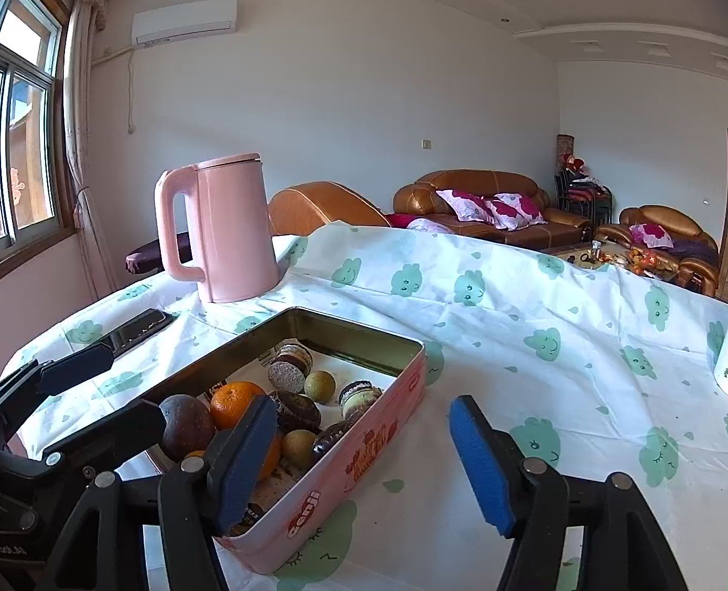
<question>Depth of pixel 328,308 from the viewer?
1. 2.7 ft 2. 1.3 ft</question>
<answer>2</answer>
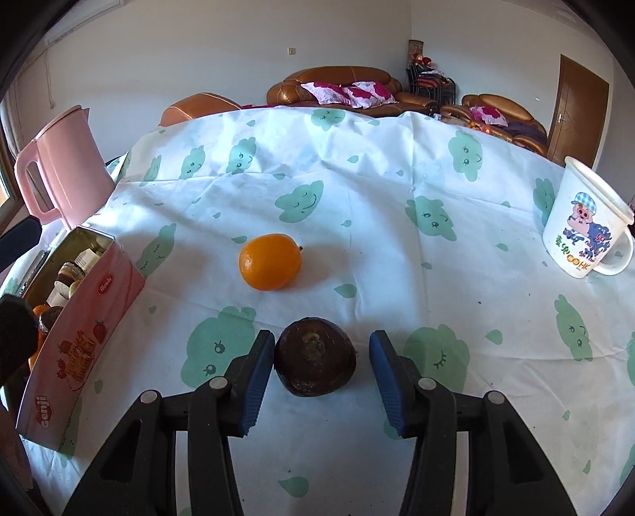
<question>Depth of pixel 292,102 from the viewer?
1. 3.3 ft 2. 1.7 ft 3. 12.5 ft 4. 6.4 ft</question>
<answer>4</answer>
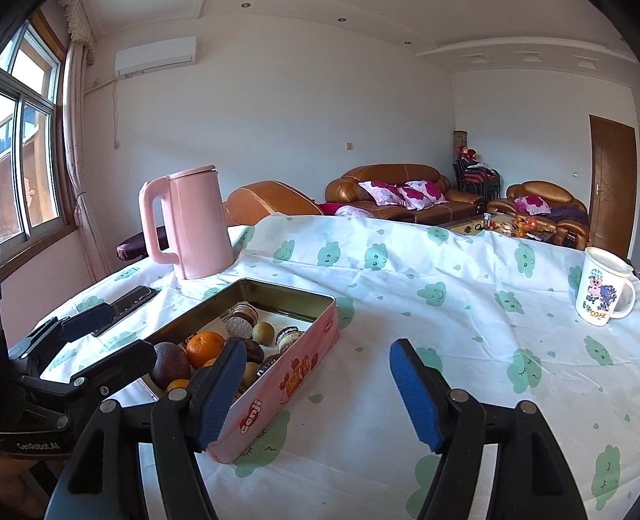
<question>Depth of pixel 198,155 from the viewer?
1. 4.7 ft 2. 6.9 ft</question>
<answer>2</answer>
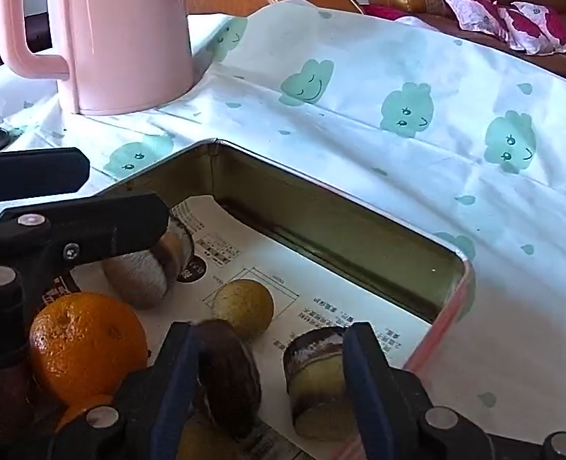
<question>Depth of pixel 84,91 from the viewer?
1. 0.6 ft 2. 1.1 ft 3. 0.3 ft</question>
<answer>2</answer>
